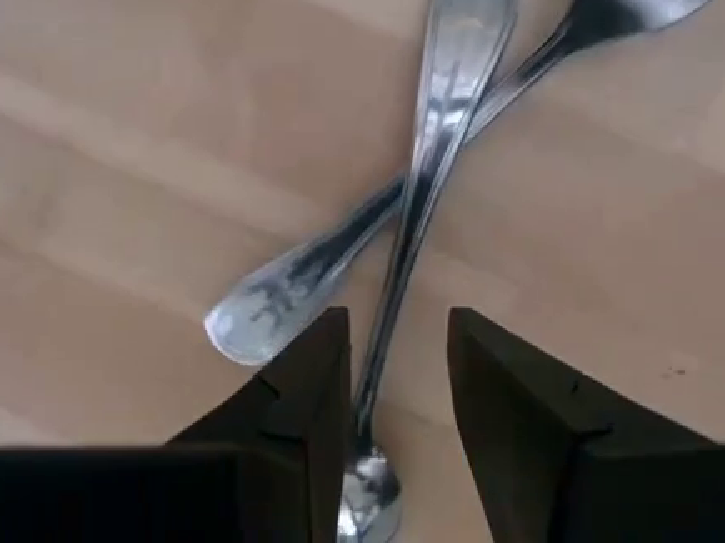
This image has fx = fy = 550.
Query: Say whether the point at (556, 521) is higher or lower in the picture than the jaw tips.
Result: lower
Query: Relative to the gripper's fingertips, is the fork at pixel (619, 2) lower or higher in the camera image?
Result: higher
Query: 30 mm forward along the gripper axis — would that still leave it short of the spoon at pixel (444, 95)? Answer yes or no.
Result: yes
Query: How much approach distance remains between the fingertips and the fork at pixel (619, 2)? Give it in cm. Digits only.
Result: 5.0
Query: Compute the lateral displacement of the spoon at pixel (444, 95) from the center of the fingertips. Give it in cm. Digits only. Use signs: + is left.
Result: -1.4
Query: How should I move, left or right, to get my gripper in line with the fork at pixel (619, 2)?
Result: right
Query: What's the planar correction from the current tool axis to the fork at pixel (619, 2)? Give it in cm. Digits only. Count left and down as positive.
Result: [-5.5, -6.5]
